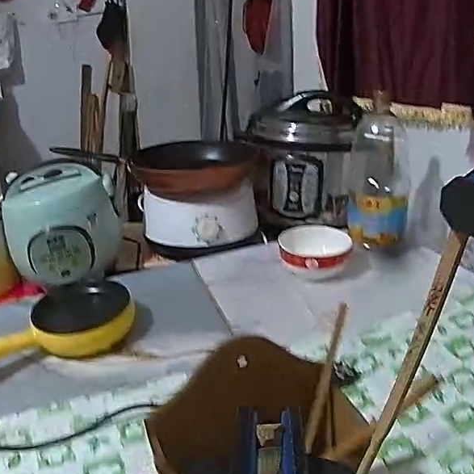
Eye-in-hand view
For the brown slatted wooden utensil holder at column 259, row 386 versus the bottle in the camera frame, the vertical direction is down.
Left/right direction to push the yellow electric pan at column 81, row 321 to the bottle: right.
Carrying the brown slatted wooden utensil holder at column 259, row 386 to the bottle means a horizontal move to the right in the frame.
The yellow electric pan at column 81, row 321 is placed, relative to the white bowl at column 316, row 253, to the left in this shot.
the depth move for the brown slatted wooden utensil holder at column 259, row 386 to reach the yellow electric pan at column 81, row 321, relative to the camera, is farther
the depth move for the white bowl at column 316, row 253 to reach the brown slatted wooden utensil holder at column 259, row 386, relative to the camera, is closer
